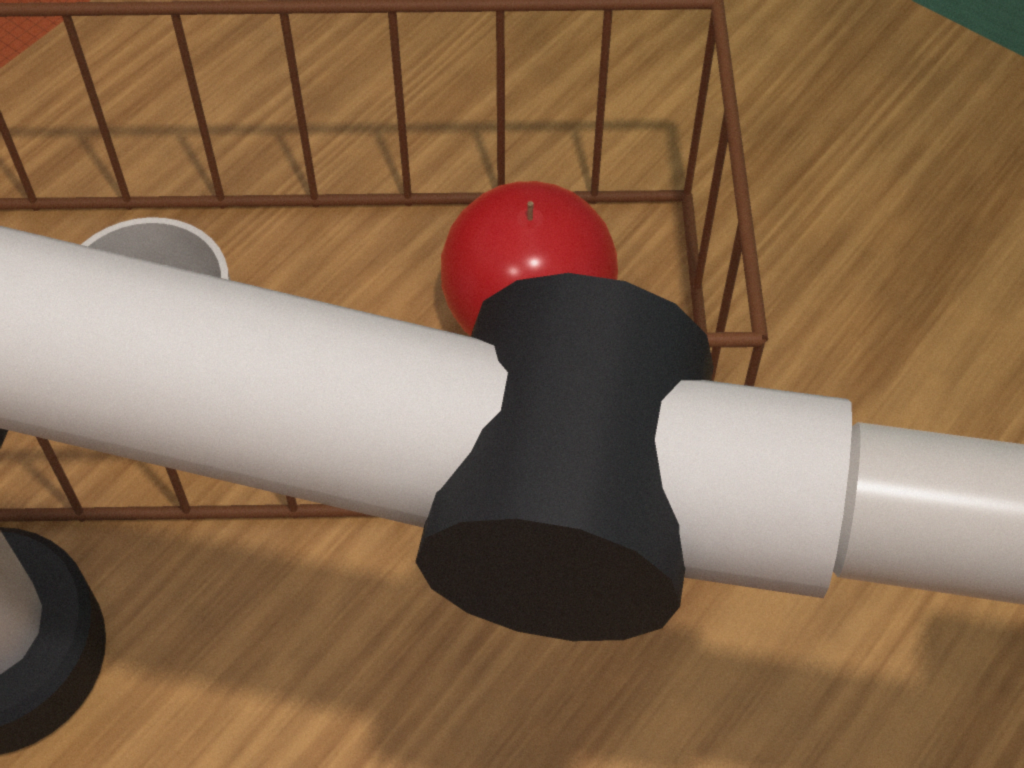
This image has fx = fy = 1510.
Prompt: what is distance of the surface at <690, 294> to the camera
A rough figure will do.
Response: 0.73 m

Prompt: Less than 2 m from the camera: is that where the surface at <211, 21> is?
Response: Yes

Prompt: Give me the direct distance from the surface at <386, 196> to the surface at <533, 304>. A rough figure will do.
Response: 0.38 m

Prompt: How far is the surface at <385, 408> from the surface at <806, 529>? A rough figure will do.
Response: 0.11 m

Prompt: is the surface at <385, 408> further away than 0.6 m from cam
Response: No

